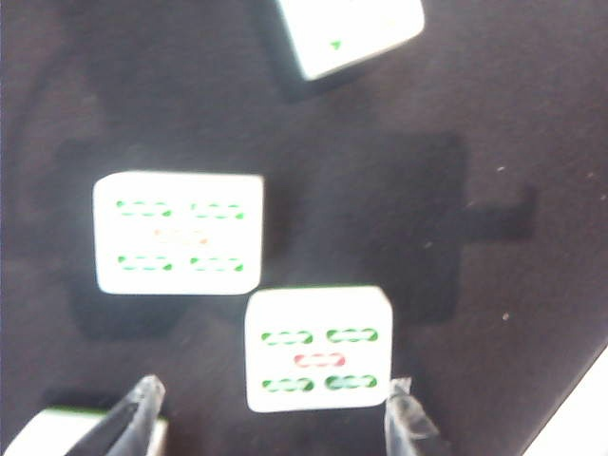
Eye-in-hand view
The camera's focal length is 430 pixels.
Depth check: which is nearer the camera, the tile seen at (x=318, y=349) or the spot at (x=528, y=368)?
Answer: tile seen at (x=318, y=349)
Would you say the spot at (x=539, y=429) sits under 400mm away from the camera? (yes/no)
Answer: Yes
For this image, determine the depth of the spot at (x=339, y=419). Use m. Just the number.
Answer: 0.163
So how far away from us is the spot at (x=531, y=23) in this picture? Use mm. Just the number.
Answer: 139
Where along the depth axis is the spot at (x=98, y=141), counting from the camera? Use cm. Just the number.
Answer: 13.6
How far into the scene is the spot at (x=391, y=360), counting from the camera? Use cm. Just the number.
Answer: 16.0
